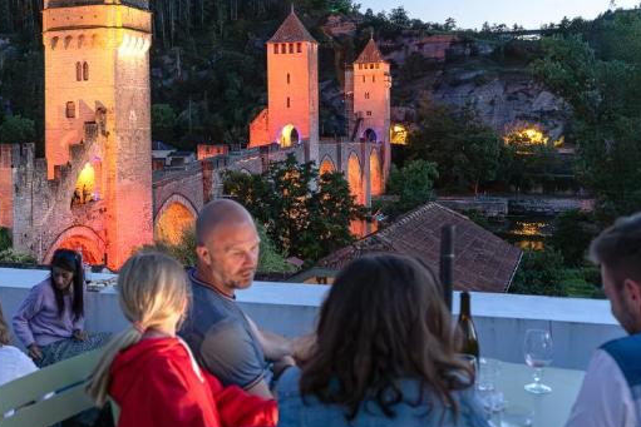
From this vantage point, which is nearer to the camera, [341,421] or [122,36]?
[341,421]

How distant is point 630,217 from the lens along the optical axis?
1.99 meters

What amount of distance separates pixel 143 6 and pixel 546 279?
13.6m

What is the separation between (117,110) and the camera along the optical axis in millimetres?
23979

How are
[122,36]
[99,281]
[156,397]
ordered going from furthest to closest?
[122,36], [99,281], [156,397]

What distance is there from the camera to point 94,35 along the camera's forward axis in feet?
77.5

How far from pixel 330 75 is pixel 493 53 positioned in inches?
430

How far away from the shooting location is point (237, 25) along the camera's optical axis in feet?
211

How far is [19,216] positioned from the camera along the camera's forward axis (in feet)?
63.8

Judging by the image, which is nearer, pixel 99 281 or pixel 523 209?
pixel 99 281

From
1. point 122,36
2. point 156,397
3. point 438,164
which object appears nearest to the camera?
point 156,397

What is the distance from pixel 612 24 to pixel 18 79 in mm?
36567

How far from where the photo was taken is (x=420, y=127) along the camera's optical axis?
172ft

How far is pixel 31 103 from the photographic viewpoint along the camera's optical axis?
161 ft

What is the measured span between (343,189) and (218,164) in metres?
5.32

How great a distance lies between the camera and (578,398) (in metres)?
1.71

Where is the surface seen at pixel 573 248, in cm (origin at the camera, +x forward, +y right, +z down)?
(2726, 739, 100)

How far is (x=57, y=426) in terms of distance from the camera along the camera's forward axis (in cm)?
369

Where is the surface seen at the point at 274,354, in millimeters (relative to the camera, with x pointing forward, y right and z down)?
(2620, -140, 417)

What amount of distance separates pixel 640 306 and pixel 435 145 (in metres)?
48.9

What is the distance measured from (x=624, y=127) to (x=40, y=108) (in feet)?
112

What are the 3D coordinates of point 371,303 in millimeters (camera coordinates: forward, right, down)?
(1578, 87, 158)

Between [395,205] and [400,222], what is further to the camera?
[395,205]
